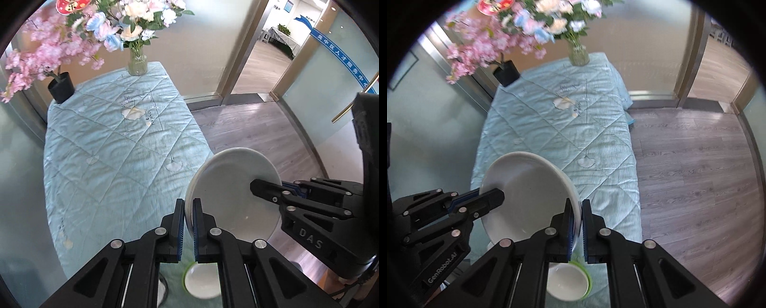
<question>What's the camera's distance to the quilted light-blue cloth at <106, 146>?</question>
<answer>~39.8 centimetres.</answer>
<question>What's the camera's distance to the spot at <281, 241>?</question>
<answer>~86.0 centimetres.</answer>
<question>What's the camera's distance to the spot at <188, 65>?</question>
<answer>~78.0 centimetres.</answer>
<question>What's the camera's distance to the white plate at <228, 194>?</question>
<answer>~13.8 centimetres.</answer>
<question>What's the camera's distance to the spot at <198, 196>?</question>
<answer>~12.6 centimetres.</answer>
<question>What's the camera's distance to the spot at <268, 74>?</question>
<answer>~172.1 centimetres.</answer>
